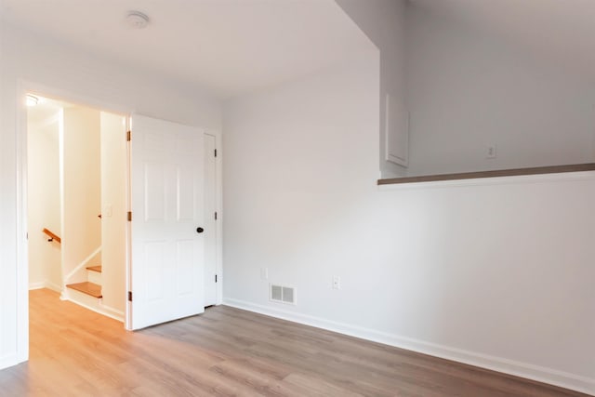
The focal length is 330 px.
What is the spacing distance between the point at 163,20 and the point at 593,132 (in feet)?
11.2

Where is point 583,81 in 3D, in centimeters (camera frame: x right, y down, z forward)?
(231, -94, 266)

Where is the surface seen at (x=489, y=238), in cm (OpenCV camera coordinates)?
(138, 29, 238)

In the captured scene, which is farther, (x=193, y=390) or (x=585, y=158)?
(x=585, y=158)

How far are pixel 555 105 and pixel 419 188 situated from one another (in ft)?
4.54

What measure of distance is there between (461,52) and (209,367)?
3.53m

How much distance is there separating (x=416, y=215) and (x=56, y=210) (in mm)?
4936

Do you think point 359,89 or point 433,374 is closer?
point 433,374

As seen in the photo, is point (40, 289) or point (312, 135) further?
point (40, 289)

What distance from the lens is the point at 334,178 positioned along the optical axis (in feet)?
10.2

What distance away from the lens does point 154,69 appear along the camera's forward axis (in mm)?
3193

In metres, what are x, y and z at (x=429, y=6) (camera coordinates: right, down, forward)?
(1.27, -1.86, 3.20)

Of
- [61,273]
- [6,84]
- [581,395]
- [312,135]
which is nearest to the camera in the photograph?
[581,395]

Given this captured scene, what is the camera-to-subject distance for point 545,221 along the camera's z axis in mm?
2195

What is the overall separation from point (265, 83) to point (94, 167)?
286 cm

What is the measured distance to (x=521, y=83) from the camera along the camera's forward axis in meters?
2.92

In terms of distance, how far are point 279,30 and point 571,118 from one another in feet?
8.14

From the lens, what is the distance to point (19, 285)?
2398mm

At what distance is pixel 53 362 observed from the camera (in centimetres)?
241

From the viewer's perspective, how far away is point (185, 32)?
2.50 metres

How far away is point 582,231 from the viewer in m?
2.09

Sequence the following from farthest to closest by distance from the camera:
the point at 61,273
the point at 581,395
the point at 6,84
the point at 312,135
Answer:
the point at 61,273 → the point at 312,135 → the point at 6,84 → the point at 581,395

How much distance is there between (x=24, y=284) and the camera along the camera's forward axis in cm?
243
